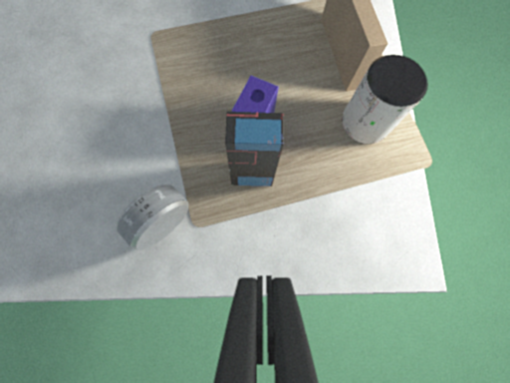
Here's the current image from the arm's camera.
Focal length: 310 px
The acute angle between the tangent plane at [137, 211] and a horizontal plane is 8 degrees.
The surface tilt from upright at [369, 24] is 90 degrees.
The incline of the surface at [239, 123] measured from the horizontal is 0 degrees.
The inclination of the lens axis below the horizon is 74 degrees.
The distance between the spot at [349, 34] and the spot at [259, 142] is 256 millimeters.
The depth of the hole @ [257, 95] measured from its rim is 8 millimeters.
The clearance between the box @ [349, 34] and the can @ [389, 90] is 22 millimeters.
